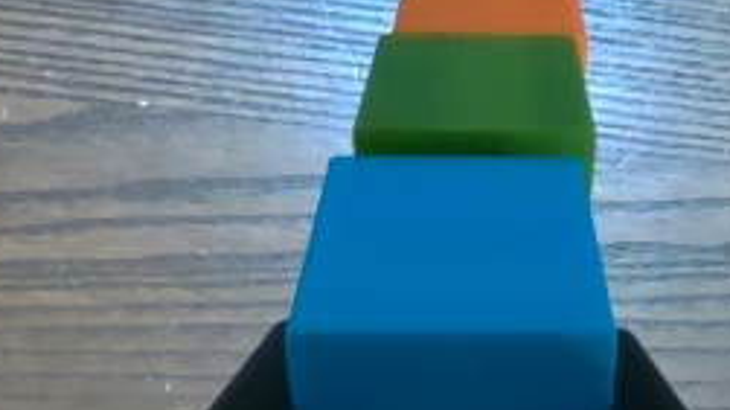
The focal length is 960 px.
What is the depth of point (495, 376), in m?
0.08
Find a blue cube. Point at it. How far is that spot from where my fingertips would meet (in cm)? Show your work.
Where the fingertips would meet: at (466, 370), depth ≈ 9.9 cm
Blue cube: at (452, 327), depth ≈ 7.6 cm
Forward = object depth − fingertip depth = 7.6 − 9.9 = -2.3 cm
Right of the fingertips ≈ -0.1 cm
Down from the fingertips ≈ -1.1 cm
Distance = √(forward² + right² + down²) = √((-2.3)² + (-0.1)² + (-1.1)²) = 2.6 cm
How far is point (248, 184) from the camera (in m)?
0.22
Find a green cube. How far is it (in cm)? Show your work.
Pixel: (472, 94)
Opposite edges: (367, 82), (589, 110)
Apparent span = √((589 − 367)² + (110 − 82)²) = 224 px
Real span ≈ 2.5 cm
Distance from the camera = focal length × real span ÷ apparent span = 960 × 2.5 ÷ 224 = 10.7 cm
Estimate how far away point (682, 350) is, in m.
0.24
